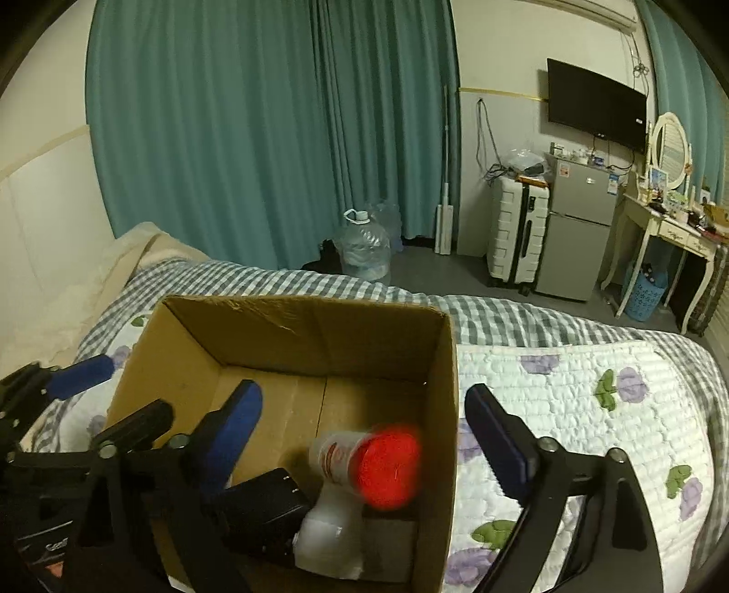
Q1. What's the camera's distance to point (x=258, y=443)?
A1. 210 mm.

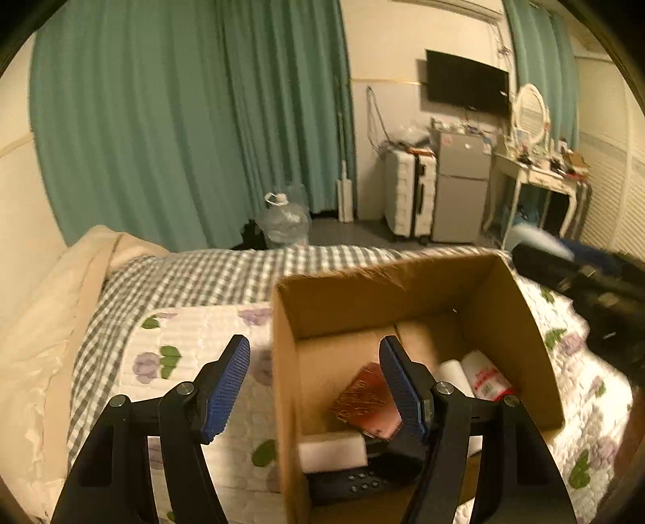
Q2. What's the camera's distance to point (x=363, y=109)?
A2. 1491 mm.

